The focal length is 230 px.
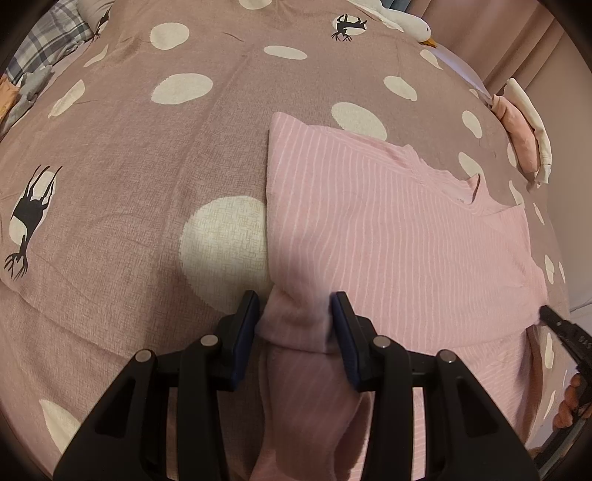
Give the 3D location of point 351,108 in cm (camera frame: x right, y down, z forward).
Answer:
(6.2, -15.0, 22.0)

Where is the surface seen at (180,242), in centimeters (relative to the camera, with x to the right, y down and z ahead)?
(-6.4, 0.0, 11.3)

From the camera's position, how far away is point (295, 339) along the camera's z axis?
0.10 meters

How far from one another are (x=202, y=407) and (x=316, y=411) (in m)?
0.06

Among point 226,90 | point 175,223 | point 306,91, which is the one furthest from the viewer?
point 306,91

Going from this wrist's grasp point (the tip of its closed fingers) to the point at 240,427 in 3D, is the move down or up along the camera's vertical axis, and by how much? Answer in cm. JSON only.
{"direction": "down", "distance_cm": 5.5}

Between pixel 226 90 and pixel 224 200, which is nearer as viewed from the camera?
pixel 224 200

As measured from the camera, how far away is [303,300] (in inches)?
4.09

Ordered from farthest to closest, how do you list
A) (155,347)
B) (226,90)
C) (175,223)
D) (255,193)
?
(226,90)
(255,193)
(175,223)
(155,347)

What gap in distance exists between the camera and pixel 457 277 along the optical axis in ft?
0.48

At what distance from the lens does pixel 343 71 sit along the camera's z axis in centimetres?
26.4

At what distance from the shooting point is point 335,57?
0.28 metres

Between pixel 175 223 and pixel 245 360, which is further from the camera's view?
pixel 175 223

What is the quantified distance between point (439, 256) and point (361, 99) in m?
0.21

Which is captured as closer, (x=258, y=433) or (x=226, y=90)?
(x=258, y=433)

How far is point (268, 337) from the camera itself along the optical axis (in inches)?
3.85

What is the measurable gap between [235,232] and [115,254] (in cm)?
7.4

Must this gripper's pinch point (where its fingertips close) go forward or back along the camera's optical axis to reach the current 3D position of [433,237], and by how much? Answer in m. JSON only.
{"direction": "forward", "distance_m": 0.026}

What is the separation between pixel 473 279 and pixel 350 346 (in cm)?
14.9

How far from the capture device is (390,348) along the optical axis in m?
0.07

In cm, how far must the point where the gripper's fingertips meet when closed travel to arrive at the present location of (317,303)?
2.7

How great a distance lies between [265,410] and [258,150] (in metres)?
0.16

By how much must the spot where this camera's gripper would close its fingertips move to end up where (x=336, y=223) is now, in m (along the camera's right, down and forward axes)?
(0.024, -0.046, 0.005)

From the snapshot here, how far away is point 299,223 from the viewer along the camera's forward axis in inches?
4.93

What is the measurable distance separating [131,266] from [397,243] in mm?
164

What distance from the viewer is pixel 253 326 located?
3.81 inches

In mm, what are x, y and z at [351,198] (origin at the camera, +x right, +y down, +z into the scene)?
(37, -30, 149)
